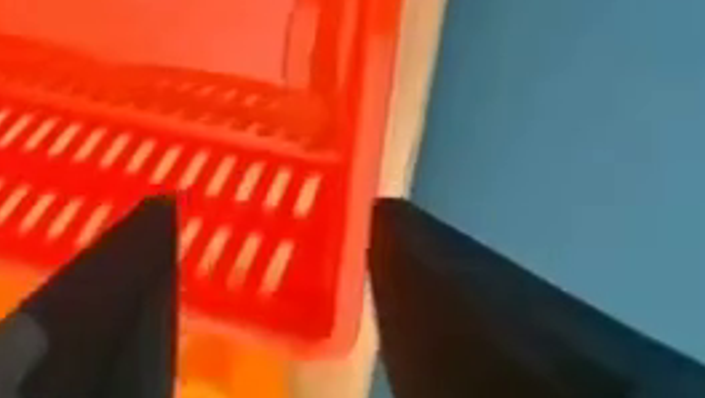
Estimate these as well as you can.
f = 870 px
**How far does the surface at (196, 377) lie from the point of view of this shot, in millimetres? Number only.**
198

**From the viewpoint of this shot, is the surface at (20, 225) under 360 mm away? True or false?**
True.

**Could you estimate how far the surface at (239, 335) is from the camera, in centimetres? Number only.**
17.6

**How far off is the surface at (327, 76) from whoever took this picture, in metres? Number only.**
0.213

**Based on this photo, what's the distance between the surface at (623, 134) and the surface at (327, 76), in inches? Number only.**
3.4

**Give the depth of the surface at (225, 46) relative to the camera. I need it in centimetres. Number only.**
21.4

